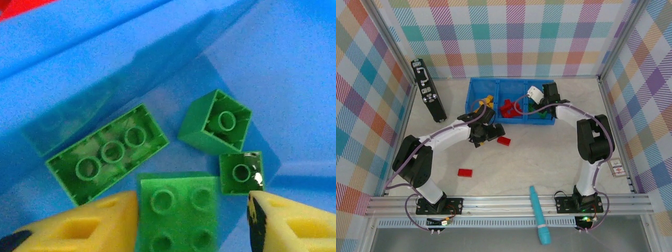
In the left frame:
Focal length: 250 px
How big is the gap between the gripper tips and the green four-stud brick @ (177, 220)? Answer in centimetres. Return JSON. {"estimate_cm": 0.8}
